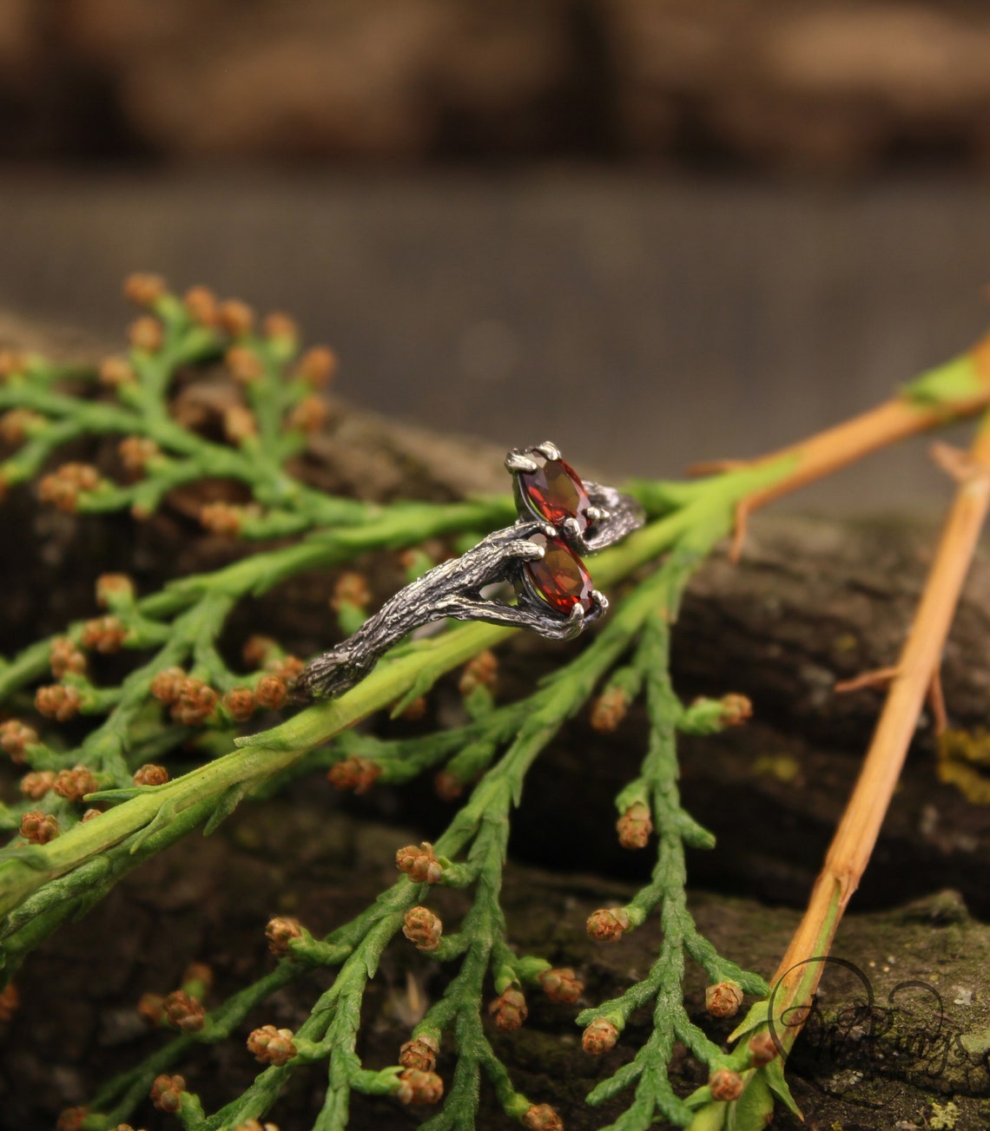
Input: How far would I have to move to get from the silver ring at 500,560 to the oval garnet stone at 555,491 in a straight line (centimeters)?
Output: 0.5cm
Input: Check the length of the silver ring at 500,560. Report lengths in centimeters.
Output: 2.0cm
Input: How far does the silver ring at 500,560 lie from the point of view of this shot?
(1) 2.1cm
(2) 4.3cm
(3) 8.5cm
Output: (3)
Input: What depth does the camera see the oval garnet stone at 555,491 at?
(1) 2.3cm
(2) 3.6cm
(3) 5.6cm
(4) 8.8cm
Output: (4)
